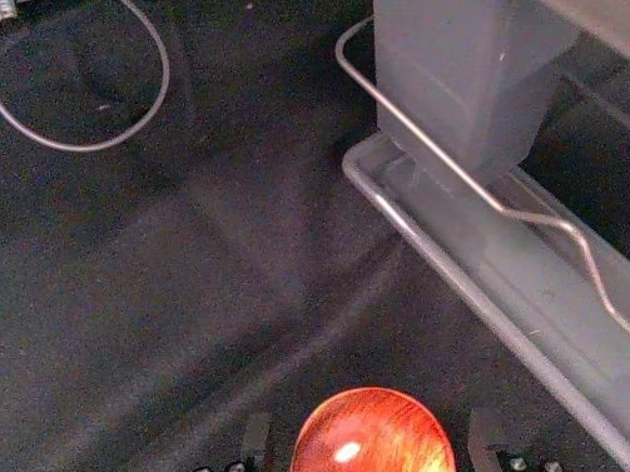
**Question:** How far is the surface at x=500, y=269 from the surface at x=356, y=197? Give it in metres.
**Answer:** I get 0.08 m.

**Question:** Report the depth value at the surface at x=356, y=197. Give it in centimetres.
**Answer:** Looks like 25 cm.

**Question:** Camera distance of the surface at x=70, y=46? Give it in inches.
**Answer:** The camera is 13 in from the surface at x=70, y=46.

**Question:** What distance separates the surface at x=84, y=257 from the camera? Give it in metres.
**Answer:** That's 0.26 m.

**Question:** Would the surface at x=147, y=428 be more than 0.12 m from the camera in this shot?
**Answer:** yep

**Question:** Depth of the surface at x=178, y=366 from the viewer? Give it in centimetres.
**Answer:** Maybe 23 cm.

